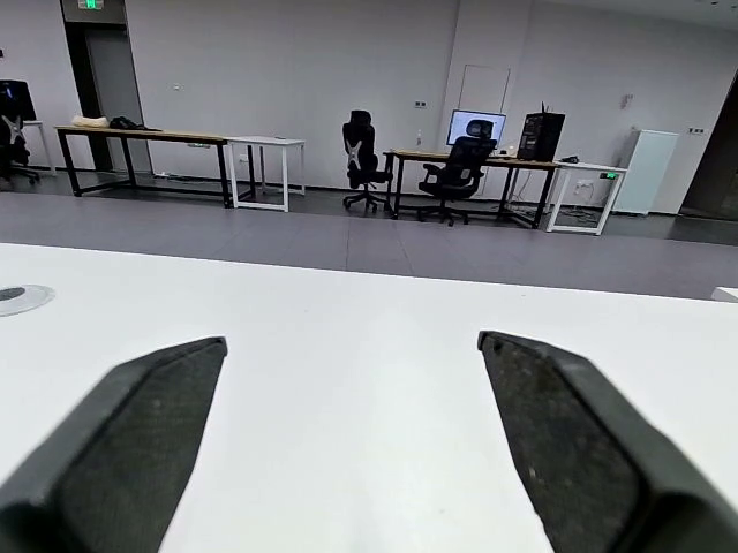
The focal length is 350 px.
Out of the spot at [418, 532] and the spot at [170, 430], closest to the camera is the spot at [170, 430].
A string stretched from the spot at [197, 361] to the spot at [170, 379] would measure 1.3 cm.
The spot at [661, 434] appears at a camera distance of 5.4 cm.
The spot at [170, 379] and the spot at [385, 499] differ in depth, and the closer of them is the spot at [170, 379].
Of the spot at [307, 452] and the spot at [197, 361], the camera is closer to the spot at [197, 361].
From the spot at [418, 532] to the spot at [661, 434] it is 11.3 cm.
